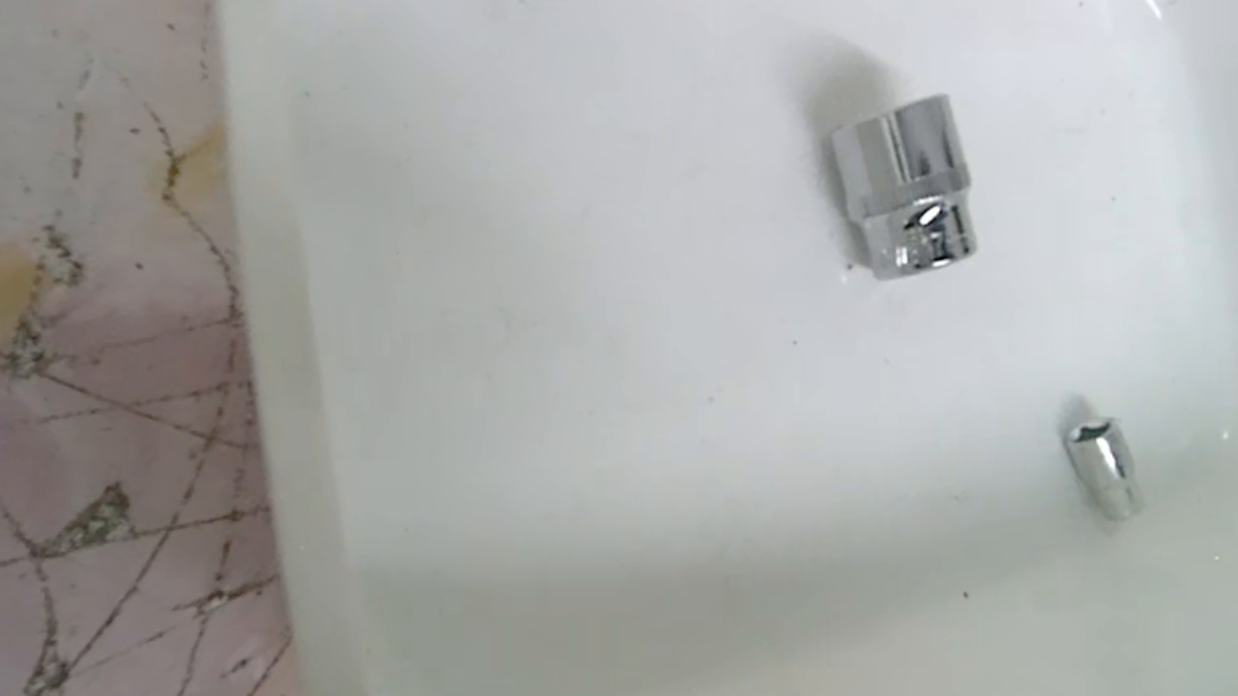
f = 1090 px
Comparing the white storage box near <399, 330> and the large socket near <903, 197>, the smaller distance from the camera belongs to the white storage box.
